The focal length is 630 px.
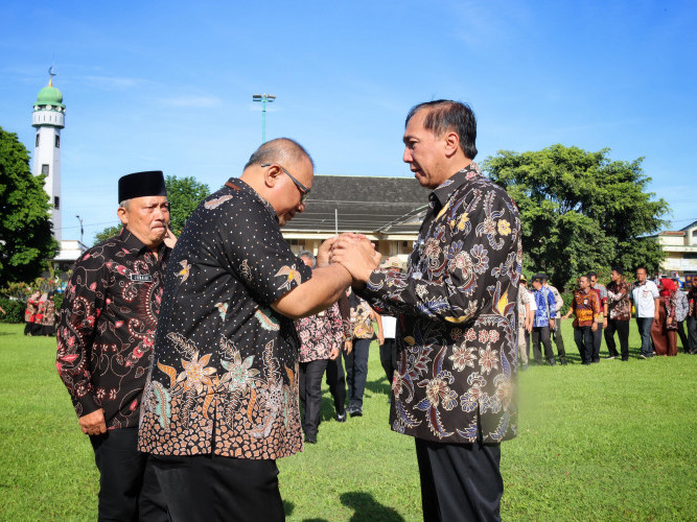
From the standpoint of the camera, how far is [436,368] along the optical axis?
287cm

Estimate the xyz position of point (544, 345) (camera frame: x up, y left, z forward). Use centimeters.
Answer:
(-225, -526, 1688)

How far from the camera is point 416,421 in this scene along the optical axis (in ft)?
9.54

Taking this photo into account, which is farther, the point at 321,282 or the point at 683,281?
the point at 683,281

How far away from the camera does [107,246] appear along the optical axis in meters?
3.86

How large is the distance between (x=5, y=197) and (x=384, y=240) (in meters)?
28.9

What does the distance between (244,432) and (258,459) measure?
0.13 m

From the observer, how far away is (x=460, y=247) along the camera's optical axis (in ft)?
9.20

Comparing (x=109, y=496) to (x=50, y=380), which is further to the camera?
(x=50, y=380)

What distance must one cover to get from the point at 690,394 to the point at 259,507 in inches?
415

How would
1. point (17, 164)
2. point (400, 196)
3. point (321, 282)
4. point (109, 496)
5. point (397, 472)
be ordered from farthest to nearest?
point (400, 196)
point (17, 164)
point (397, 472)
point (109, 496)
point (321, 282)

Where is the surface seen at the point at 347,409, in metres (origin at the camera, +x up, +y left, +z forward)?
(-2.44, 0.02, 10.34)

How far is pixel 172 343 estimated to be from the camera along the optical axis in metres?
2.50

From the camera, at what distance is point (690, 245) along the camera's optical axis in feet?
249

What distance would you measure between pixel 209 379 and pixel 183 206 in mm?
64137

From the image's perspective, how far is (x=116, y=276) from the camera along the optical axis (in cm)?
375

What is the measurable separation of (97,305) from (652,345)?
18.3 meters

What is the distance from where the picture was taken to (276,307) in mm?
2462

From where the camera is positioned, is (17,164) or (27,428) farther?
(17,164)

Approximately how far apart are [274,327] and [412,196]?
62.1m

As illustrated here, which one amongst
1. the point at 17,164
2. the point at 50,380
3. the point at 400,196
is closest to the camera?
the point at 50,380

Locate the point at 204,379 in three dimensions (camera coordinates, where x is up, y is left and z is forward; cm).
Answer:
(-46, 56, 244)

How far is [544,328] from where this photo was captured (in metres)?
16.8
